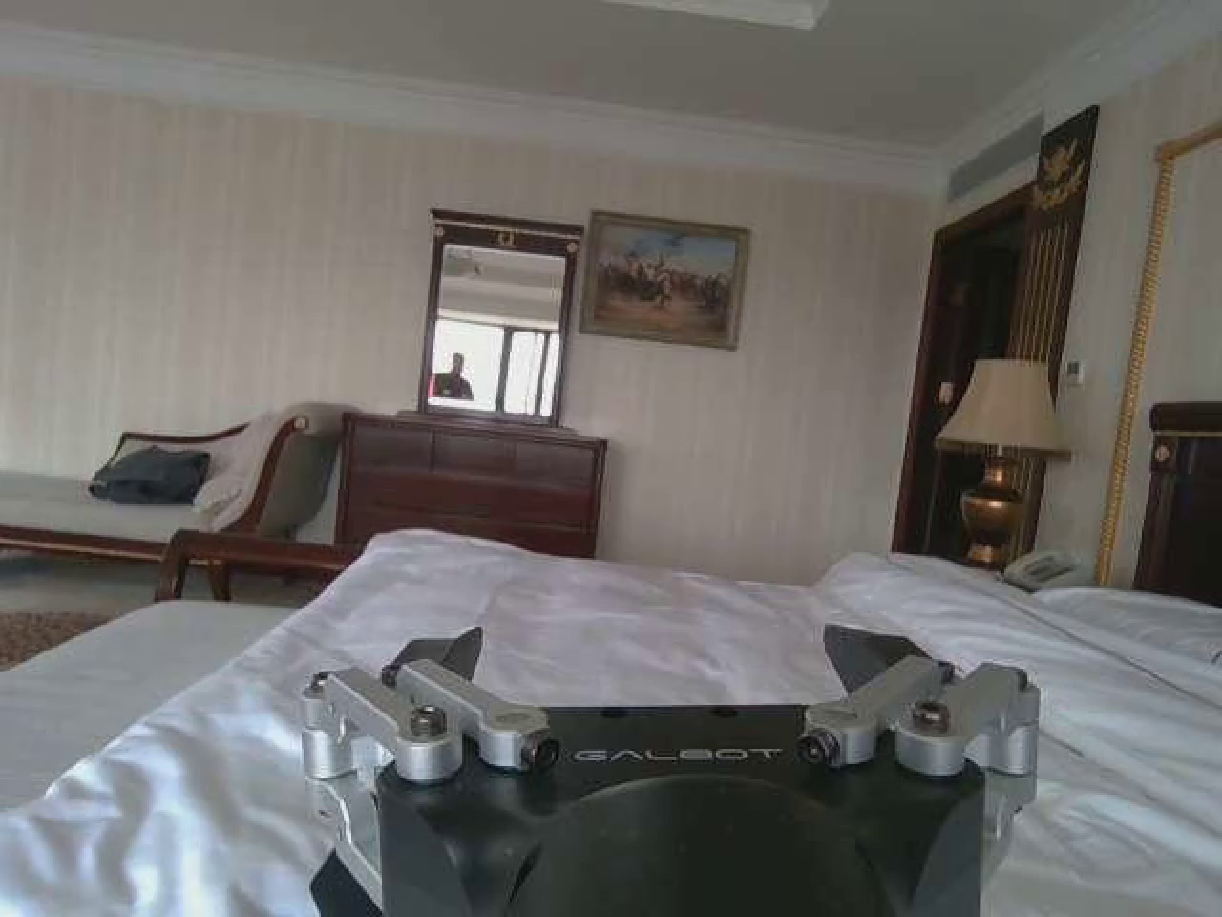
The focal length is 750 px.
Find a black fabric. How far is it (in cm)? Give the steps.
Position in the image: (149, 476)
Edge pixels: (96, 475), (205, 475)
Apparent size = 205 - 96 = 109 px
Actual size: about 44.6 cm
Distance from the camera = focal length * actual size / apparent size = 750 * 44.6 / 109 = 306.9 cm
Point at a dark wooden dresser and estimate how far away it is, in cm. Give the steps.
Position in the image: (506, 482)
Edge pixels: (342, 478), (600, 490)
Apparent size = sqrt((600 - 342)^2 + (490 - 478)^2) = 258 px
Actual size: about 113.2 cm
Distance from the camera = focal length * actual size / apparent size = 750 * 113.2 / 258 = 329.1 cm
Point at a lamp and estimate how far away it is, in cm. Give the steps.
Position in the image: (1003, 411)
Edge pixels: (964, 519), (1044, 363)
Apparent size = sqrt((1044 - 964)^2 + (519 - 363)^2) = 175 px
Actual size: about 59.0 cm
Distance from the camera = focal length * actual size / apparent size = 750 * 59.0 / 175 = 252.9 cm
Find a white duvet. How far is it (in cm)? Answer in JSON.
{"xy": [184, 820], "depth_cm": 58.5}
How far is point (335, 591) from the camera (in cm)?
135.4
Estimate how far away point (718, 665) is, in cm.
112.4
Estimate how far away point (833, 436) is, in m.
3.886
